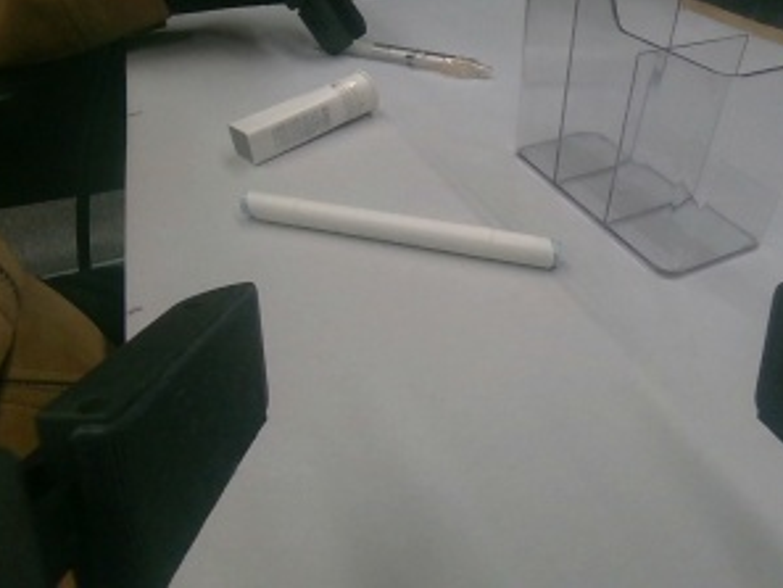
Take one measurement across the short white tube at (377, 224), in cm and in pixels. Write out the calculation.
True span ≈ 14.3 cm
Edge pixels: (243, 202), (555, 254)
Span in pixels = sqrt((555 - 243)^2 + (254 - 202)^2) = 316 px
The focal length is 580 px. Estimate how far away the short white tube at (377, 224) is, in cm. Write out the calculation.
Depth = focal length * true span / span in pixels = 580 * 14.3 / 316 = 26.2 cm
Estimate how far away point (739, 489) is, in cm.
16.7
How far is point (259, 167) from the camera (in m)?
0.307
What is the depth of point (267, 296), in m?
0.229
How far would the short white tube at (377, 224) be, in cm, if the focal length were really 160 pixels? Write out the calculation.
Depth = focal length * true span / span in pixels = 160 * 14.3 / 316 = 7.2 cm
